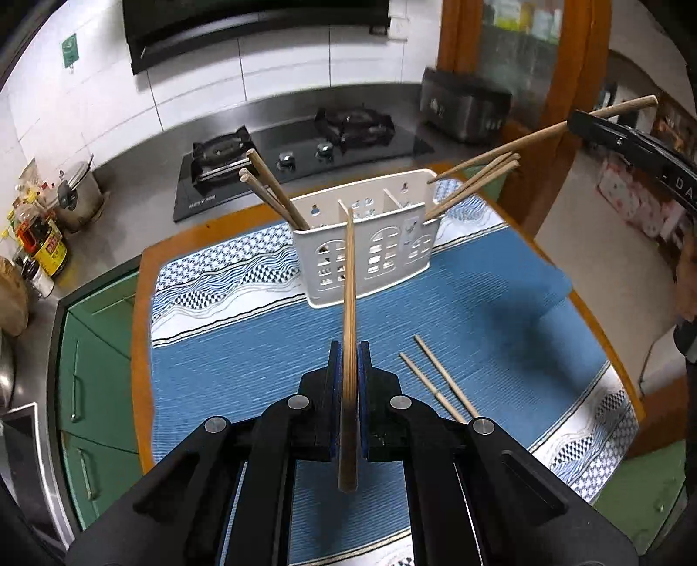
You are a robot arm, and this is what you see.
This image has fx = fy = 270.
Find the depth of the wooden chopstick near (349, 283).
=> Depth: 0.167 meters.
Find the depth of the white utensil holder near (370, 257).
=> Depth: 0.315 meters.
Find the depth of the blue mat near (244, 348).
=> Depth: 0.325 meters.
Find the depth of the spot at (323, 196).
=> Depth: 0.295 meters.
